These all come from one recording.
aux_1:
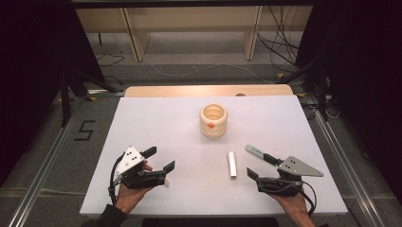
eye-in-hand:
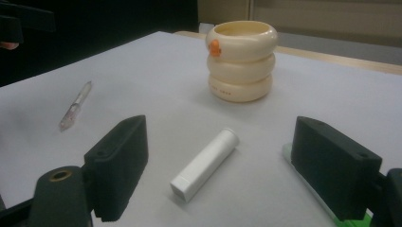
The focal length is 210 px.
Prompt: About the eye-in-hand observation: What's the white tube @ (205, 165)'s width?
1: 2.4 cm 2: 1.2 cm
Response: 1

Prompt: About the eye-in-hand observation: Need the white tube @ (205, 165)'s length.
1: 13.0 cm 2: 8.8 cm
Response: 2

